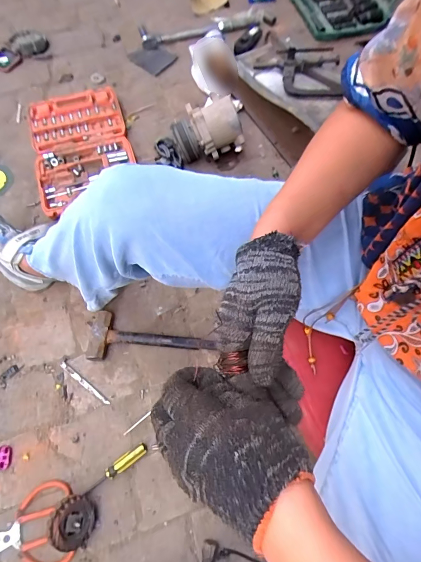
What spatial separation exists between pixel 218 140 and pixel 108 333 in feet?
1.736

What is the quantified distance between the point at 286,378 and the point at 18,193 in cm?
90.0

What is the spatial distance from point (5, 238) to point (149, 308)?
32.2 centimetres

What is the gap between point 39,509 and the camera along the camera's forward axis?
2.044 feet

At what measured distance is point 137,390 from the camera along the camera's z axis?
0.712m

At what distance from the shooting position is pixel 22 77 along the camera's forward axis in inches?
42.39

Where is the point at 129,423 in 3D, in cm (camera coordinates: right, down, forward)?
(-16.1, 28.1, 68.1)

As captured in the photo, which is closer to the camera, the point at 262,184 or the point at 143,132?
the point at 262,184

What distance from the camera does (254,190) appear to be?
16.40 inches

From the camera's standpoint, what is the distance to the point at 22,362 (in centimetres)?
73.0

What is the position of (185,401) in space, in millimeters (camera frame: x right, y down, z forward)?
(-17, 85, 243)

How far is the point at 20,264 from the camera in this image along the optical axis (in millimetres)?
692

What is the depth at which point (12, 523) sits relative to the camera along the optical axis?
613 millimetres

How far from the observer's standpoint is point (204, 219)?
15.42 inches

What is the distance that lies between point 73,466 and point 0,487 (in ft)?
0.437

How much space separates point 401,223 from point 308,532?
245 mm

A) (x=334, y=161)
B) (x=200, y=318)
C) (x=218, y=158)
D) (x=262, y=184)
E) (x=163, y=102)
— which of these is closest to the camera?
(x=334, y=161)

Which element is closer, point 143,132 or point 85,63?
point 143,132

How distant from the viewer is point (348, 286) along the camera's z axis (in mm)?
440

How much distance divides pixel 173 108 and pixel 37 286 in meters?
0.650

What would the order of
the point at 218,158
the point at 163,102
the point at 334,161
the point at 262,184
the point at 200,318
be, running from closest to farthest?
the point at 334,161 → the point at 262,184 → the point at 200,318 → the point at 218,158 → the point at 163,102

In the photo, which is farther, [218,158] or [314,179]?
[218,158]

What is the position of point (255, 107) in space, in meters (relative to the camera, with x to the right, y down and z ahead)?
(0.130, -0.502, 0.998)
